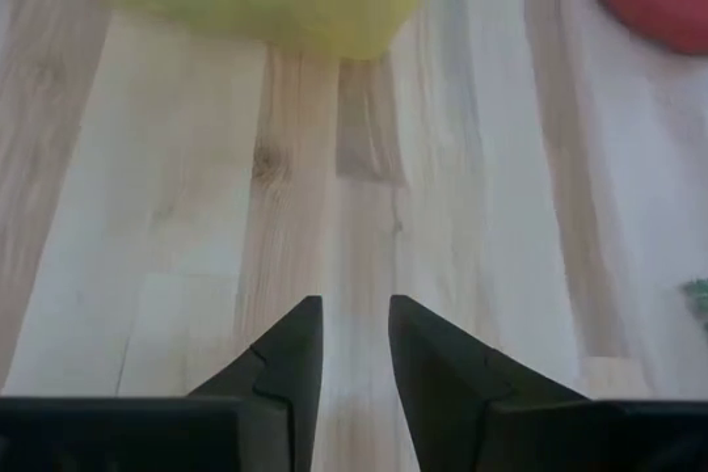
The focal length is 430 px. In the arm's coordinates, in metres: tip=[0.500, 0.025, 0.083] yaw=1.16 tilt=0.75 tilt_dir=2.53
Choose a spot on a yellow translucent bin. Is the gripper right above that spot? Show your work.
Yellow translucent bin: pixel (345, 28)
Where the gripper would land: (302, 352)
Offset right in the image ≈ 0.019 m
Offset up in the image ≈ 0.179 m
Image right, in the arm's axes = (cos(yaw), sin(yaw)) = (cos(1.16), sin(1.16)) = (0.399, 0.917)
Image up, in the arm's axes = (-sin(yaw), cos(yaw)) = (-0.917, 0.399)
Move = offset right * image right + offset up * image up = 0.019 * (0.399, 0.917) + 0.179 * (-0.917, 0.399) = (-0.157, 0.089) m
New position = tip + move = (0.500, 0.025) + (-0.157, 0.089) = (0.343, 0.114) m
Distance to move = sqrt((-0.157)^2 + 0.089^2) = 0.180 m
Lined up (within 0.02 m)? 0.180 >= 0.02, so no
